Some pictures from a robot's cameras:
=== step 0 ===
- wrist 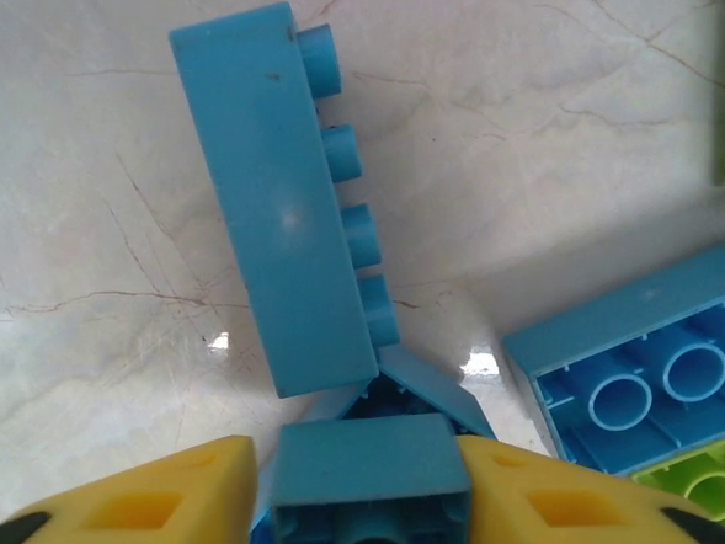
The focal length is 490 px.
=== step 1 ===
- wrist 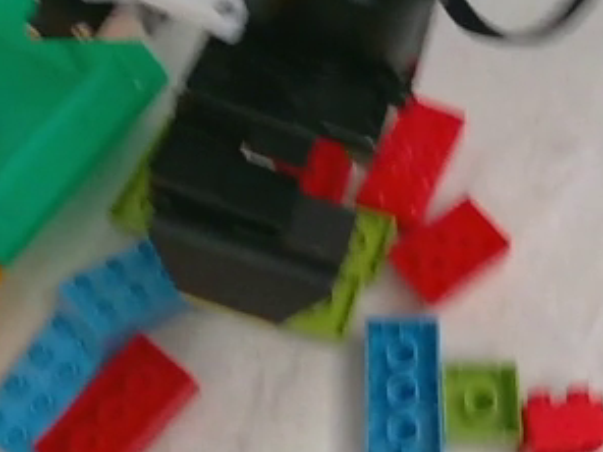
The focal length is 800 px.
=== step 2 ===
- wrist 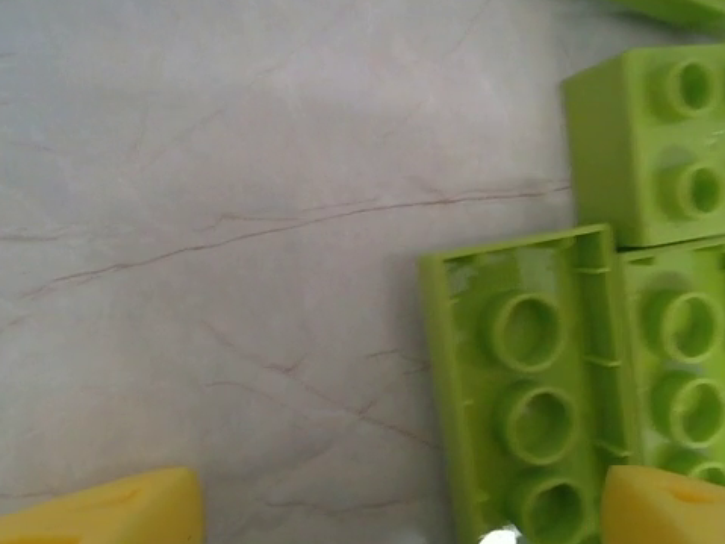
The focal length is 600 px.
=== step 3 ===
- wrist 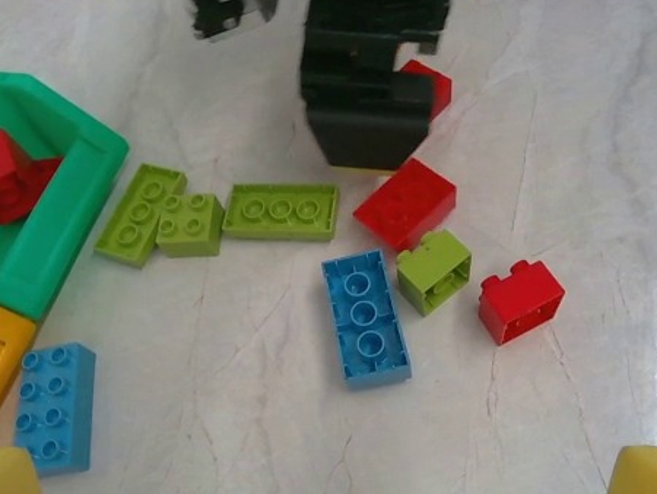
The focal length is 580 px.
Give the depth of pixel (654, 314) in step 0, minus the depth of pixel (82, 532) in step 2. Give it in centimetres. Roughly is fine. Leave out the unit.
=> 3
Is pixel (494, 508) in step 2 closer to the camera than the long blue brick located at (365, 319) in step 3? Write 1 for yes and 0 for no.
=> 1
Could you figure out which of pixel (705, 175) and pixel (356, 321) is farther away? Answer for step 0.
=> pixel (705, 175)
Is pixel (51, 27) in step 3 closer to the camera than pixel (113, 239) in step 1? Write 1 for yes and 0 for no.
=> 0
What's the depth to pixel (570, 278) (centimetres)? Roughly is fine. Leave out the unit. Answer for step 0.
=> 12
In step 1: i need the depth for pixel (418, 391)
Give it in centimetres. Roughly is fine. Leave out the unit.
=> 32
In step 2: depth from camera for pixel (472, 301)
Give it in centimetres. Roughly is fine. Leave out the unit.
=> 10
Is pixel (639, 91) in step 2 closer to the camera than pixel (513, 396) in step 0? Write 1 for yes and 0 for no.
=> 1
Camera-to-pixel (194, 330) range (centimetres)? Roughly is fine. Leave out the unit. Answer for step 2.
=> 10
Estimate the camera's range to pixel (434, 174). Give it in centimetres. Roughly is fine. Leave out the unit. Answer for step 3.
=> 31
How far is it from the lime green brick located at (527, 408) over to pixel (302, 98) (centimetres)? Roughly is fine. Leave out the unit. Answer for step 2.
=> 6
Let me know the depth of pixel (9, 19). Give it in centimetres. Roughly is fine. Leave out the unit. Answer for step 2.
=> 9
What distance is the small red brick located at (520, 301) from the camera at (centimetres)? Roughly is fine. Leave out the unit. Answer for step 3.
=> 26
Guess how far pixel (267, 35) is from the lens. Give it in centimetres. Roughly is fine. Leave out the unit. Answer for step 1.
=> 24
